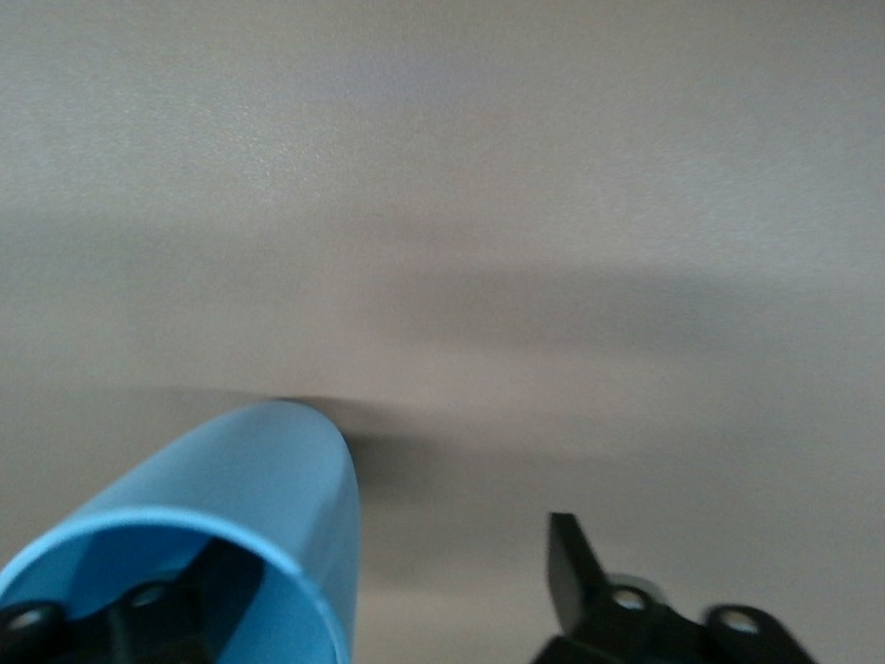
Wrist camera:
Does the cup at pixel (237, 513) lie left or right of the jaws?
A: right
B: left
B
